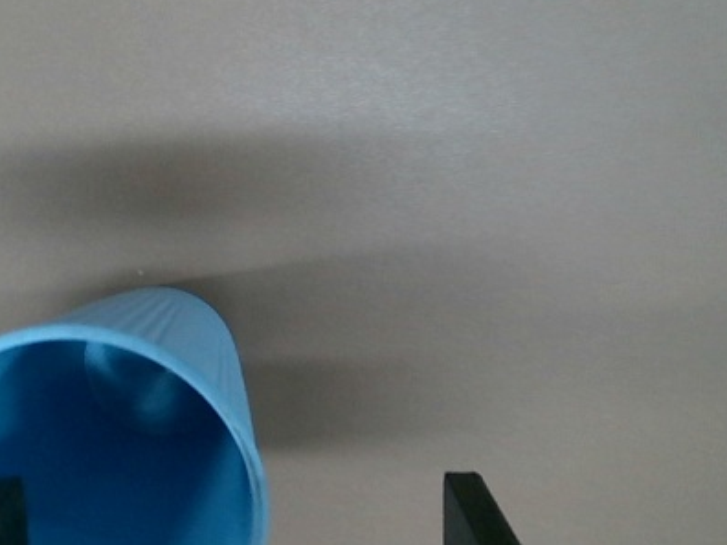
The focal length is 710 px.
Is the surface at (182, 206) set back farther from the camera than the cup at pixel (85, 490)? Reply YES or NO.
YES
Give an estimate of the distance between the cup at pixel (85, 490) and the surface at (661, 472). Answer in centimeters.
21.1 centimeters
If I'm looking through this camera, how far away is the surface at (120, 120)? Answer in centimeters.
24.0 centimeters
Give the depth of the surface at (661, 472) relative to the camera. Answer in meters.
0.288 meters
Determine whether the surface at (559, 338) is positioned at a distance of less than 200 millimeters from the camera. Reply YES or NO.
NO
